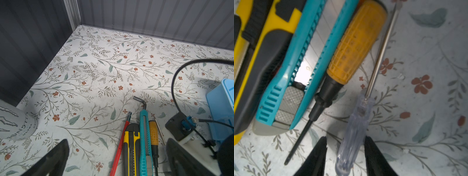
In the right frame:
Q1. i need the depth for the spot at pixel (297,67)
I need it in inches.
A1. 2.8 inches.

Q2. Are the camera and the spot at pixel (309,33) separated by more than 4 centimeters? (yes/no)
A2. Yes

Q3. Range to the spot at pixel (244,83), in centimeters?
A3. I'd estimate 6.7 centimeters.

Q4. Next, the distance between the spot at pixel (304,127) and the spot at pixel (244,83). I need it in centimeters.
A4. Looks like 5.8 centimeters.

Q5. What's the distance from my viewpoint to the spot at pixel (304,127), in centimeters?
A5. I'd say 9.6 centimeters.

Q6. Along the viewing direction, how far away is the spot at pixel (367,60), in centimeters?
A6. Its depth is about 8.7 centimeters.

